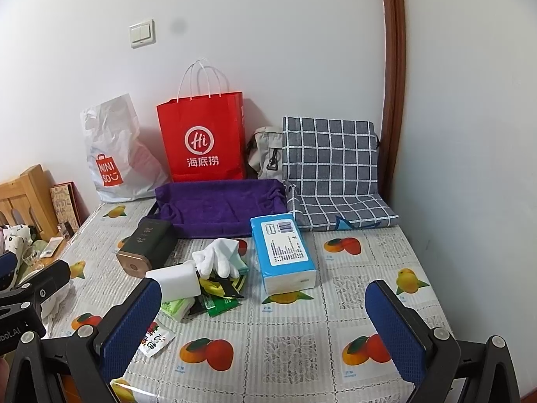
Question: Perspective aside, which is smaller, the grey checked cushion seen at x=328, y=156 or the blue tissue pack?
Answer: blue tissue pack

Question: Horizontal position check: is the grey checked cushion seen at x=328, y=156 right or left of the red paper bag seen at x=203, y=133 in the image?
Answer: right

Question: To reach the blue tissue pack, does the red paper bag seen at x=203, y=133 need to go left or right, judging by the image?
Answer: right

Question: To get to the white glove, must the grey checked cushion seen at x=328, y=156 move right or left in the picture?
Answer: left

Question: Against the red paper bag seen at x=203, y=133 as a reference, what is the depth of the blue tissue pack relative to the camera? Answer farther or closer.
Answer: closer

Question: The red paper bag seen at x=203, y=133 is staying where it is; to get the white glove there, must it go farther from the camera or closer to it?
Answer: farther

